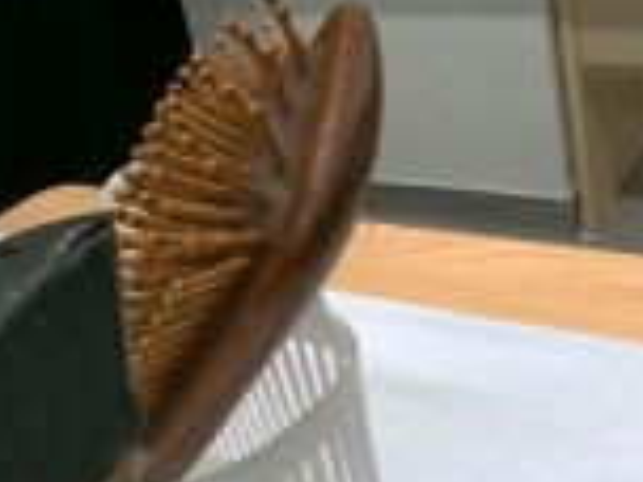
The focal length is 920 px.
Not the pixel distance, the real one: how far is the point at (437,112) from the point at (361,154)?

147.1 cm

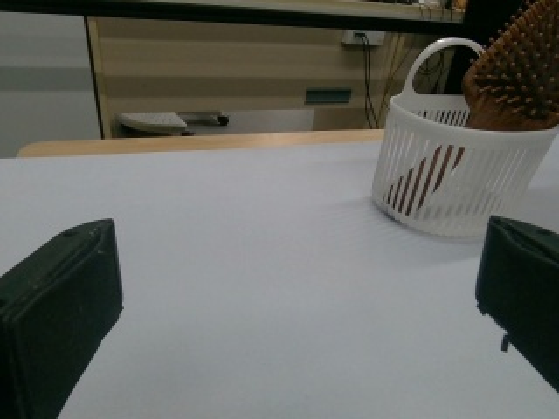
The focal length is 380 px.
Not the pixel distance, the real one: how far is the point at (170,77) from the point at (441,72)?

112.8 cm

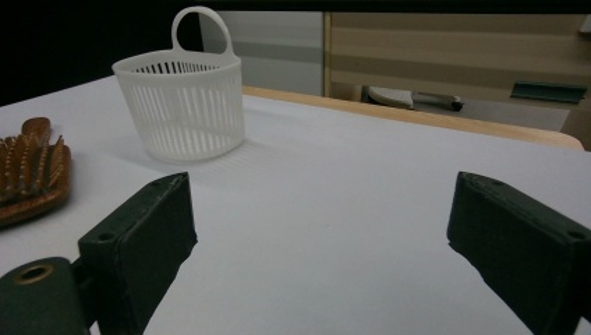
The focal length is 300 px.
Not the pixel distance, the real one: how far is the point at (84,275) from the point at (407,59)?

145.9 cm

